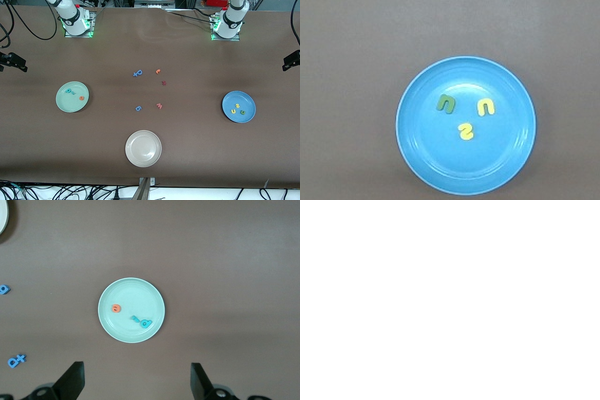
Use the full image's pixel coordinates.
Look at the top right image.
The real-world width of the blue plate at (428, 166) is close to 199 mm.
